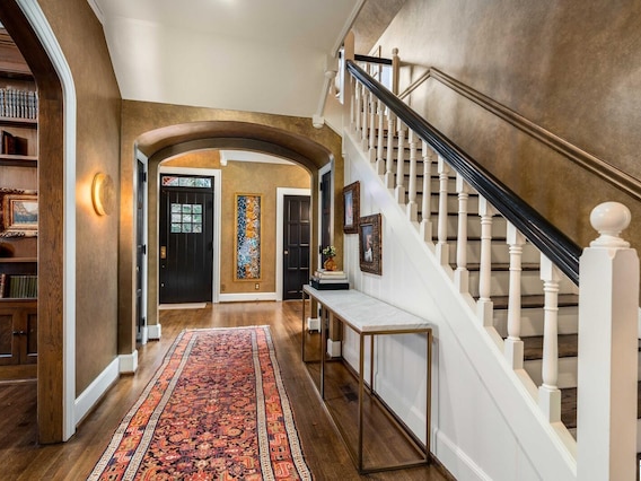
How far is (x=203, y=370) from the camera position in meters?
3.41

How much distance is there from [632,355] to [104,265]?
3.22 m

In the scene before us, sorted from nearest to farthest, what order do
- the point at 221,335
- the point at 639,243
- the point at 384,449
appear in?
the point at 639,243, the point at 384,449, the point at 221,335

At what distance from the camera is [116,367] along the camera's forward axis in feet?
10.6

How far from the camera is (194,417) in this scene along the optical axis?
8.29 feet

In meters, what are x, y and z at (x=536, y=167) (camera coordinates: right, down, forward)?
(1.43, -0.48, 2.39)

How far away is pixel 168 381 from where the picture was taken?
10.4ft

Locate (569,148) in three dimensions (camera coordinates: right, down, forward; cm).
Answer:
(146, -54, 211)

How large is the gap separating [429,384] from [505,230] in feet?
4.15

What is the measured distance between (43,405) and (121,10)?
2691 millimetres

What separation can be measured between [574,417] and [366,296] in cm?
186

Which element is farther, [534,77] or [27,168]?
[27,168]

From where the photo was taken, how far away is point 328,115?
3630mm

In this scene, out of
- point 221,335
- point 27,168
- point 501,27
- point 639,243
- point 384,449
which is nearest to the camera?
point 639,243

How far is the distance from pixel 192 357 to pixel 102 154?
2.10m

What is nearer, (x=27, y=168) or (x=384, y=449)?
(x=384, y=449)

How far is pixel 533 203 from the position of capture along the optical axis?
2.40 meters

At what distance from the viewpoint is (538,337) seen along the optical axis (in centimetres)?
186

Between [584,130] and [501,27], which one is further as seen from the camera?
[501,27]

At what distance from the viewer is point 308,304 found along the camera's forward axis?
6.03 meters

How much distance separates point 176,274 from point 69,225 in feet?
15.2

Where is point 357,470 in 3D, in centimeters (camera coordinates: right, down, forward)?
(20, 122, 195)

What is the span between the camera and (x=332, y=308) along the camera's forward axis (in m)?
2.63
